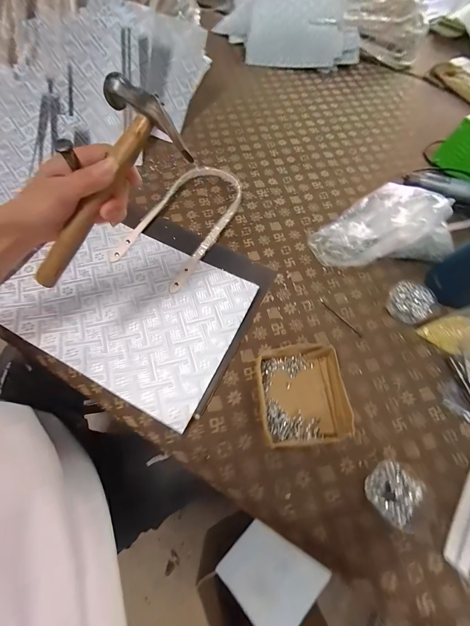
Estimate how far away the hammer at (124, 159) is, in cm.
28.7
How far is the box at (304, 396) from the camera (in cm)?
40.0
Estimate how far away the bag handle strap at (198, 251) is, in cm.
53.6
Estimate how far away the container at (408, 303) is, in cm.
47.4
